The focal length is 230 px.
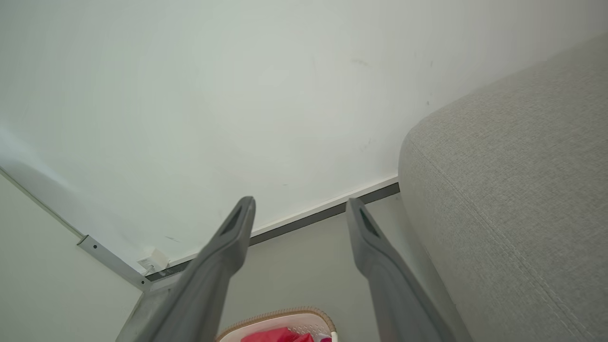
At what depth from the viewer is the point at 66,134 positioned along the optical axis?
0.698m

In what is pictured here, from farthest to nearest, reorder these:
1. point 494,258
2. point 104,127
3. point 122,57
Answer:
point 104,127 > point 122,57 > point 494,258

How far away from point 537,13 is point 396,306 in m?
0.814

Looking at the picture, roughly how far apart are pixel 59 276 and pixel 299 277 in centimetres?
75.1

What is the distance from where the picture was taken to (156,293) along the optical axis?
0.953 m

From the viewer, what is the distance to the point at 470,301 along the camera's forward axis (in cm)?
25.6

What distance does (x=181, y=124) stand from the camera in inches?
26.68

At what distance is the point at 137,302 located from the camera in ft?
2.866

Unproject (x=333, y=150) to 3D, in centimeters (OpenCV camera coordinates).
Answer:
(9.6, -12.1, 71.2)

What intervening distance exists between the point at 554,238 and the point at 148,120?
0.861 m

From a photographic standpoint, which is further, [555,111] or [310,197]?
[310,197]

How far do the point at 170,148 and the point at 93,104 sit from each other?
0.780 ft

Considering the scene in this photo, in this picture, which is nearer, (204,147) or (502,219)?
(502,219)

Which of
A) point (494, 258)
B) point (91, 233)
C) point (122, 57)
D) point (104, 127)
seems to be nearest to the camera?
point (494, 258)

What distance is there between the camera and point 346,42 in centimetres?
55.0

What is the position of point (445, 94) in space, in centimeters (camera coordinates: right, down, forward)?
(38.5, -25.7, 61.0)

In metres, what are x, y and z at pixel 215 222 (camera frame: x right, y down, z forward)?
(-0.335, 0.125, 0.892)

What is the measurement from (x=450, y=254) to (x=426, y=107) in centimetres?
48.6

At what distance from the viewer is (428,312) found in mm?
59

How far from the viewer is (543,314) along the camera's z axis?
0.166 m

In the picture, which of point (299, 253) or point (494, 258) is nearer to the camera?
point (494, 258)

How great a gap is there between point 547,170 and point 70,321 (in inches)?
44.60

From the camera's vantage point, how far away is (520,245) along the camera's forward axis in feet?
0.646
